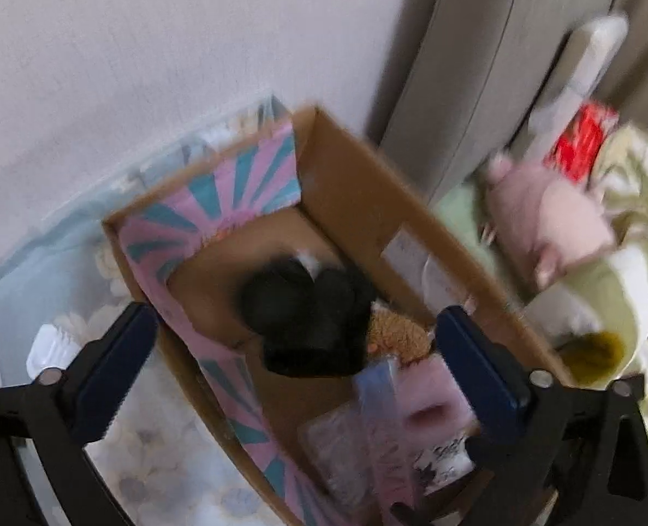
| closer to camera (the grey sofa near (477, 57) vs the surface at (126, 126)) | The surface at (126, 126) |
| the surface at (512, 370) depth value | 2.9 inches |
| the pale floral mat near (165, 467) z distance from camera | 7.8 inches |
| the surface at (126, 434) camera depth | 7.9 inches |
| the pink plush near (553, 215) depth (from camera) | 18.7 inches |
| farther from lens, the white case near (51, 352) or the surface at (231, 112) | The surface at (231, 112) |
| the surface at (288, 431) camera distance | 8.6 inches |
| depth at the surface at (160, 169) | 11.2 inches |
